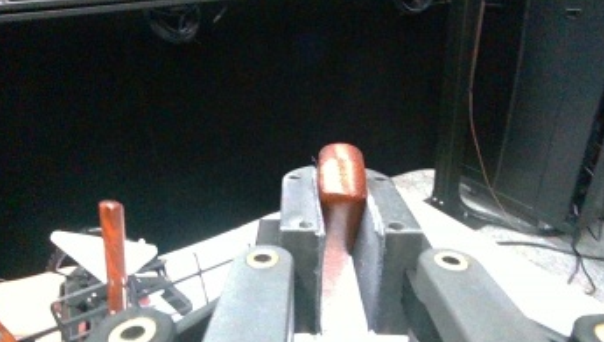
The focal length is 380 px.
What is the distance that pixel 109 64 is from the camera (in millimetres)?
960

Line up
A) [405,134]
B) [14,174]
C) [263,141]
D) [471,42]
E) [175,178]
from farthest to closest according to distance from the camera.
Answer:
[405,134]
[471,42]
[263,141]
[175,178]
[14,174]

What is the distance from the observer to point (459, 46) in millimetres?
1371

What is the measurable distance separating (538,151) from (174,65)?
4.324ft

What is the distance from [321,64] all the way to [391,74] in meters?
0.308

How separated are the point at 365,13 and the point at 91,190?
1.003 metres

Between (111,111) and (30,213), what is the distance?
355mm

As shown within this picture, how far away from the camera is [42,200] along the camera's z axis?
3.331ft

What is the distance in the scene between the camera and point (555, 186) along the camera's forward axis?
143.8 centimetres

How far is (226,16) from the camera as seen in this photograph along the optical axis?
1046 mm

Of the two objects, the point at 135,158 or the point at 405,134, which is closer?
the point at 135,158

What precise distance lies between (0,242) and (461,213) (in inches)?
66.51

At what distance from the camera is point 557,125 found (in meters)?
1.354

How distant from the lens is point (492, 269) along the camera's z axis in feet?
1.647

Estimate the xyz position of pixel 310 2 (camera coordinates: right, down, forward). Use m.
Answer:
(0.026, -0.509, 1.147)

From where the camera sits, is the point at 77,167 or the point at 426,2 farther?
the point at 426,2

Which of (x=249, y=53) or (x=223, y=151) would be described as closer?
(x=249, y=53)

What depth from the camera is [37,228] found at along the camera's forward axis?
40.83 inches

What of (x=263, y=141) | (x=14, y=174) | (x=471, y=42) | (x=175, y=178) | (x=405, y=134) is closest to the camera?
(x=14, y=174)

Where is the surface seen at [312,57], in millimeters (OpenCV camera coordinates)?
(33, -365, 1220)

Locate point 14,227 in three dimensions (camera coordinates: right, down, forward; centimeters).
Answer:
(-77.8, 15.2, 101.0)

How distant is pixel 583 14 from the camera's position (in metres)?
1.187

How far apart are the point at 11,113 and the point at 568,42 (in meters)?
1.634
